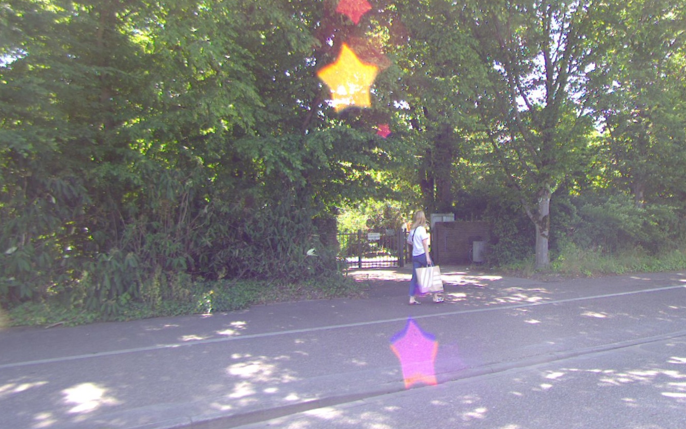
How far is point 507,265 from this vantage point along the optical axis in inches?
539

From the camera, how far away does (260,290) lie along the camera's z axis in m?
9.25

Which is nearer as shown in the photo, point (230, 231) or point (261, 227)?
point (261, 227)

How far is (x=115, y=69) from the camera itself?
32.2ft

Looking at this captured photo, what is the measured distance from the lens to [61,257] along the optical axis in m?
9.32

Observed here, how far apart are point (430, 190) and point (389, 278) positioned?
11371mm

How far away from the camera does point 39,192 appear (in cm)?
880

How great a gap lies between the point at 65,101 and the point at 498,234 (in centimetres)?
1089

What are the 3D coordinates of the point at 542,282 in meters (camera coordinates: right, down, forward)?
(4.35, 1.43, 10.75)

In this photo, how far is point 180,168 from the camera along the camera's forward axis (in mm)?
10486

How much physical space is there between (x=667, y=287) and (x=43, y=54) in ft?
42.0

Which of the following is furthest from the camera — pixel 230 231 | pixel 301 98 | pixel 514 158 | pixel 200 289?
pixel 514 158

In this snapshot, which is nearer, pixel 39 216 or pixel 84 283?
pixel 84 283

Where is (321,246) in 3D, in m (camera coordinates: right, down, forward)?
(-0.43, 0.64, 10.93)

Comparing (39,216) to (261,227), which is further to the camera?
(261,227)

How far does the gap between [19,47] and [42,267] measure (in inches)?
132

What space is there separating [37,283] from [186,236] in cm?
247

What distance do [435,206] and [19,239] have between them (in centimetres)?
1603

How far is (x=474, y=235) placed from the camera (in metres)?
18.4

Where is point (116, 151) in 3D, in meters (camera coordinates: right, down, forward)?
(-4.22, -1.14, 10.18)

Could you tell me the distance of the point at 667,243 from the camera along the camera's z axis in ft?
52.1

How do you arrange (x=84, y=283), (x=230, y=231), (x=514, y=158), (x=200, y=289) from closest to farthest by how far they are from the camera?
(x=84, y=283), (x=200, y=289), (x=230, y=231), (x=514, y=158)

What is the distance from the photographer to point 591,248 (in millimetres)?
12960
